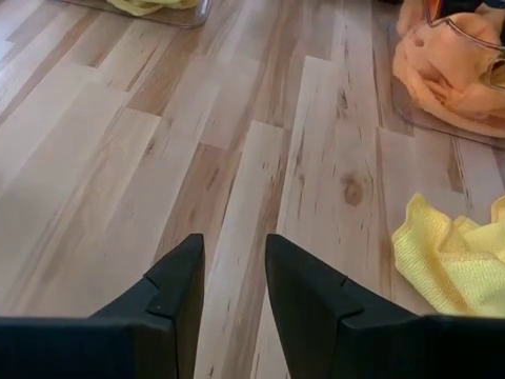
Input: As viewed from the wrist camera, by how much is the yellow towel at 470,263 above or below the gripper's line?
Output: down 0.068 m
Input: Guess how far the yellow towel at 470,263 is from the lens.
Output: approx. 0.228 m
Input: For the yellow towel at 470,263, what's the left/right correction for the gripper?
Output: right 0.167 m
